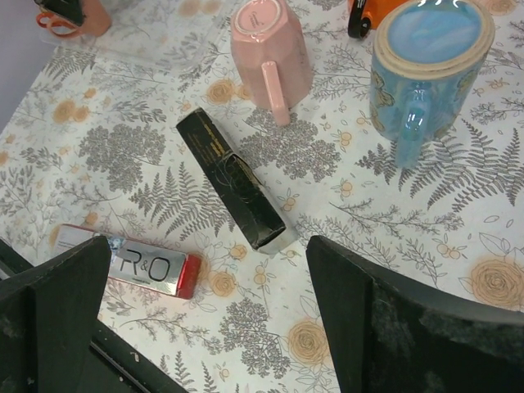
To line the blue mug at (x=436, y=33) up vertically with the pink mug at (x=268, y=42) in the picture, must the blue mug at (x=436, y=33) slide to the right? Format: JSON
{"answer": "no"}
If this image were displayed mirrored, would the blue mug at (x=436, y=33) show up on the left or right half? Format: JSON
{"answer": "left"}
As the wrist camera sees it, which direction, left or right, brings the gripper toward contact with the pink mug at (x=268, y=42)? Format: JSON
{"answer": "right"}
